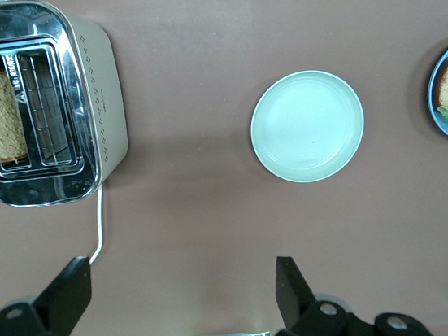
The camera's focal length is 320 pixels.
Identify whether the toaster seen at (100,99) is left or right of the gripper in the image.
left
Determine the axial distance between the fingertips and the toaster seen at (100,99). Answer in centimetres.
about 26.7 cm
